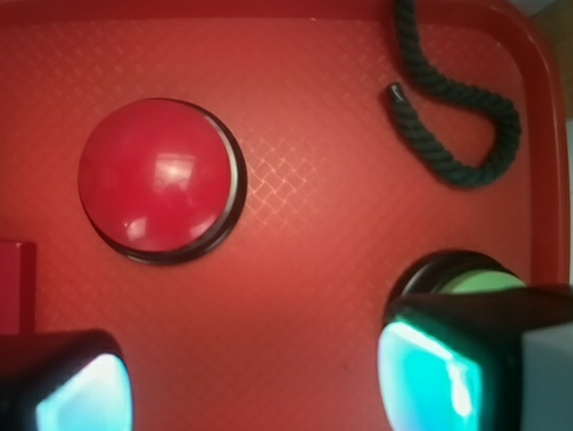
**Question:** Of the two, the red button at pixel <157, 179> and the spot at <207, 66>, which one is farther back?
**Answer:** the spot at <207, 66>

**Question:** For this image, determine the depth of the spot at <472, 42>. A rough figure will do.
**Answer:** around 211mm

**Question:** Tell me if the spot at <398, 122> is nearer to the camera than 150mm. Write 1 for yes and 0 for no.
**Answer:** 0

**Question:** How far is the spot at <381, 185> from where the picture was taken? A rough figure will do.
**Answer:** around 202mm

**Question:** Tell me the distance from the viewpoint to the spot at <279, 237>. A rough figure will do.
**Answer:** around 193mm

